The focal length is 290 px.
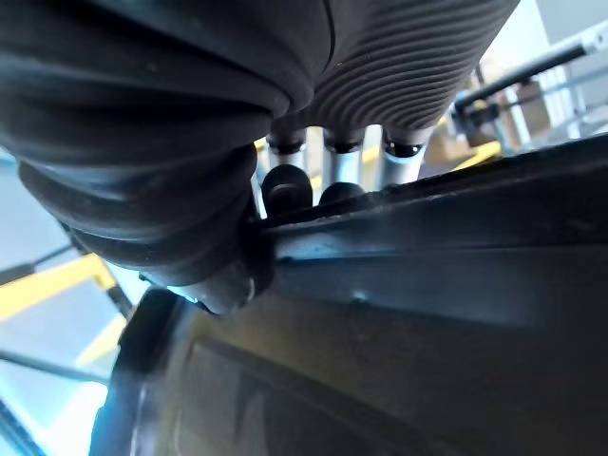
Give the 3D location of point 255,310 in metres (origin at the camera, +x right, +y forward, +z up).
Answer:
(-0.017, 0.114, -0.028)

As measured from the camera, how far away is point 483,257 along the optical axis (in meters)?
0.065

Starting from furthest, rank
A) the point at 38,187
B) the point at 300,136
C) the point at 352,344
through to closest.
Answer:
the point at 300,136 → the point at 352,344 → the point at 38,187

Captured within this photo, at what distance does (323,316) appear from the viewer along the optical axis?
3.67 inches

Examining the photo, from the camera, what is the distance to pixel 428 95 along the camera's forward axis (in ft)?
0.288

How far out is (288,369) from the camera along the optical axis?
0.320 feet

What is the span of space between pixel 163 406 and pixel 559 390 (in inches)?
6.37

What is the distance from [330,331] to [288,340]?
18 millimetres

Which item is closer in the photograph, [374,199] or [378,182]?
[374,199]

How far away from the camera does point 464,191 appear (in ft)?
0.191

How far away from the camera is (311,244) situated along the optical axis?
9.0 centimetres

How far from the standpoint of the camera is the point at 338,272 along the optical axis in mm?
90

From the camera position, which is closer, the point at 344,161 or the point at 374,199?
the point at 374,199

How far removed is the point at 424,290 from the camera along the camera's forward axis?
0.074 meters

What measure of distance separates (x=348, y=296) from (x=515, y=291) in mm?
42

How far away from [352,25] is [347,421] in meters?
0.095

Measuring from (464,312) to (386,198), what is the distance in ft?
0.106

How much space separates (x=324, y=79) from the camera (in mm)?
74

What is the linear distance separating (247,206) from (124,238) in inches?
1.51

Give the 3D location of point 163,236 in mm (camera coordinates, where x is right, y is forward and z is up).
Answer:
(-30, 64, 1)

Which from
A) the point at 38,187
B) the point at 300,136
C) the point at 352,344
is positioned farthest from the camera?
the point at 300,136

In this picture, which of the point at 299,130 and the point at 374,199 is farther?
the point at 299,130

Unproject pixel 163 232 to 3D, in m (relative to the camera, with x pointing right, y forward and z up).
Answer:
(-0.029, 0.062, 0.002)
